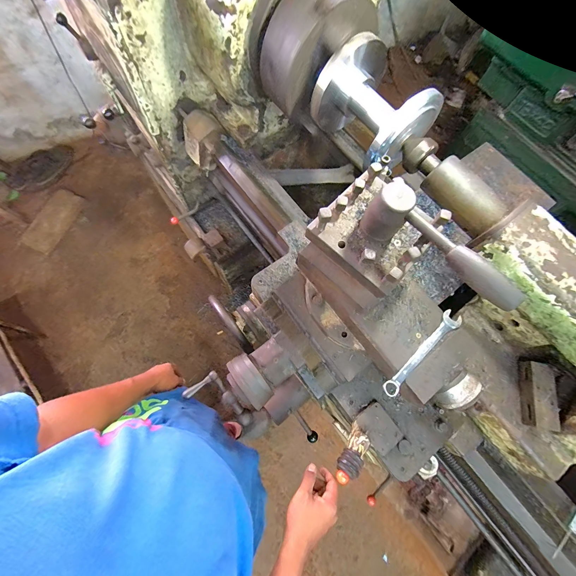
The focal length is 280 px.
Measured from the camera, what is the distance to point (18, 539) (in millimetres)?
183

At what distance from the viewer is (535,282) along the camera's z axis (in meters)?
0.41

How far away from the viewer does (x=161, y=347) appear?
1.42 metres

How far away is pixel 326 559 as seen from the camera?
4.006ft

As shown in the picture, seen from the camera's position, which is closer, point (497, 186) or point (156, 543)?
point (156, 543)

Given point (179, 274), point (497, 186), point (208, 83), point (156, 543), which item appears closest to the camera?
point (156, 543)

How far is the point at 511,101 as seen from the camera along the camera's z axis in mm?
1429

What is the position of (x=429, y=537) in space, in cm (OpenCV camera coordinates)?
(61.1, 108.2, 120.7)

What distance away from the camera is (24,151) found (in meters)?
1.67

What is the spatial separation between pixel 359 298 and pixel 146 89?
2.240 feet

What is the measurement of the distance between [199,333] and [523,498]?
130.3 centimetres

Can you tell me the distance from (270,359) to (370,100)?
0.52m

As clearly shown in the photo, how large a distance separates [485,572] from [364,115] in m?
1.30

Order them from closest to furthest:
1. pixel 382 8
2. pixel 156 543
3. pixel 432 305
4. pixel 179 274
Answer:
pixel 156 543, pixel 432 305, pixel 179 274, pixel 382 8

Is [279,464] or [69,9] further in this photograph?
[279,464]

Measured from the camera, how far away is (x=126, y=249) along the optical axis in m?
1.59

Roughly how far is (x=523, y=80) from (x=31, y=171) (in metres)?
2.71

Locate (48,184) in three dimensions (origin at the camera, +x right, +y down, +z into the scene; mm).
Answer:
(-1481, -644, 1724)

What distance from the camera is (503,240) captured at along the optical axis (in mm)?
415

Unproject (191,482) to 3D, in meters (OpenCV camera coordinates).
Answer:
(-0.121, 0.244, 0.350)

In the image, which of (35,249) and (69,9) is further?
(35,249)

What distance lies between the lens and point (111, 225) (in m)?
1.64

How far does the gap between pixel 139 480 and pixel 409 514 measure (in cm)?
124.6
